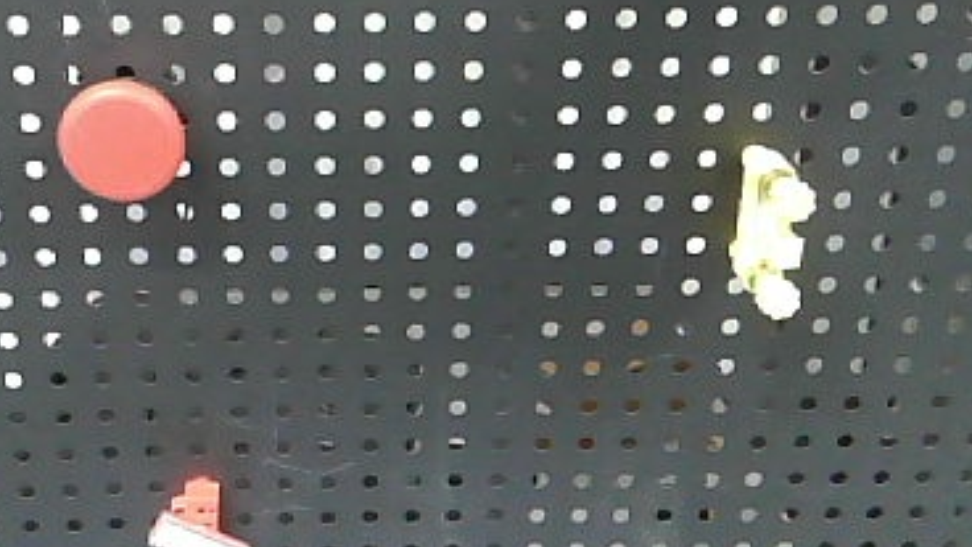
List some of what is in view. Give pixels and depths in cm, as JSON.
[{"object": "black perforated pegboard panel", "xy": [80, 268], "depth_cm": 43.9}]
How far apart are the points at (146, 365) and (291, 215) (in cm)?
7.6
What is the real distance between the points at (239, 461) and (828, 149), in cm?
23.2
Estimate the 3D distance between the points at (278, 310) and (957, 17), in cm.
23.9
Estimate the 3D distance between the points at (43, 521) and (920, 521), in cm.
33.2
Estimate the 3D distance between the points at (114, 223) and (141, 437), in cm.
8.3
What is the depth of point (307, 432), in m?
0.47
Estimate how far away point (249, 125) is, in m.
0.42
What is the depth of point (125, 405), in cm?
46.4
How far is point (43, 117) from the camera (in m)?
0.41
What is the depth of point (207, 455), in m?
0.48
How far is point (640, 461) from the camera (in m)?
0.48
